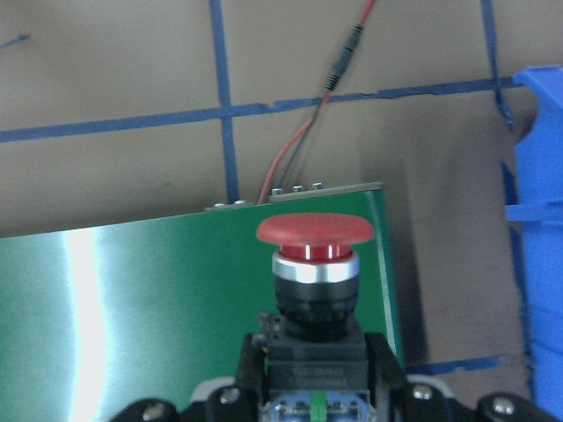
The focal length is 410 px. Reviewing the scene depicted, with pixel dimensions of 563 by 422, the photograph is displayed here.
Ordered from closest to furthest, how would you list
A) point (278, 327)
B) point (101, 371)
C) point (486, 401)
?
1. point (486, 401)
2. point (278, 327)
3. point (101, 371)

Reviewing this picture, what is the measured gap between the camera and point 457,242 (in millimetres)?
350

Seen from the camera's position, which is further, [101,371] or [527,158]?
[527,158]

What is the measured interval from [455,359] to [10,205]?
401 mm

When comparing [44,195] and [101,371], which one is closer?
[101,371]

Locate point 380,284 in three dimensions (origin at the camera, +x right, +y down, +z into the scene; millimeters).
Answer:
(66, 50, 280)

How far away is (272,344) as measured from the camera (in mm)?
138

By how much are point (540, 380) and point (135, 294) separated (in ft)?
1.080

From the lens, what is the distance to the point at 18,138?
34.9cm

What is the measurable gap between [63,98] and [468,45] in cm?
35.2

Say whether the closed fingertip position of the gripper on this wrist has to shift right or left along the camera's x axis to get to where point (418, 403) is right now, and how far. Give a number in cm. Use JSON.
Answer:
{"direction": "right", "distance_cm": 2.4}

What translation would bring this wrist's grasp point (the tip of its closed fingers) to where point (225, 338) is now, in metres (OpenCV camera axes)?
(-0.051, 0.029, 0.118)

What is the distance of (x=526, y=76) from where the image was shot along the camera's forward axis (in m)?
0.302

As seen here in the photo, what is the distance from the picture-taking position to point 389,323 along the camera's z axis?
0.279 meters

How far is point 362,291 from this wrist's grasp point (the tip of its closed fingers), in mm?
127

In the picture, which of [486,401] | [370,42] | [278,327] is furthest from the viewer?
[370,42]

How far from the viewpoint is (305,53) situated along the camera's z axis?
0.353 metres

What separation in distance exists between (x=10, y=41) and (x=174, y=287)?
0.265 m

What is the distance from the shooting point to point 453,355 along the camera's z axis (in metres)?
0.348

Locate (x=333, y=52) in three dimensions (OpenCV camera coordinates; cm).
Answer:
(4.4, -13.7, 35.3)

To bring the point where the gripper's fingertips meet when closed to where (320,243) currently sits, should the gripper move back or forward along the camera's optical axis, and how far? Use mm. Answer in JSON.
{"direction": "back", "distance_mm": 21}

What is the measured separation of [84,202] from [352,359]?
291mm

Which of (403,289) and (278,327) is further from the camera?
(403,289)

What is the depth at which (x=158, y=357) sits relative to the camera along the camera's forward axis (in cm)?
27.7

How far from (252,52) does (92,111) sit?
146mm

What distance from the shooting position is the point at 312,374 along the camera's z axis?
0.137 m

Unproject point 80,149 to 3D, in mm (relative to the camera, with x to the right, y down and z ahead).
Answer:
(-173, -52, 349)
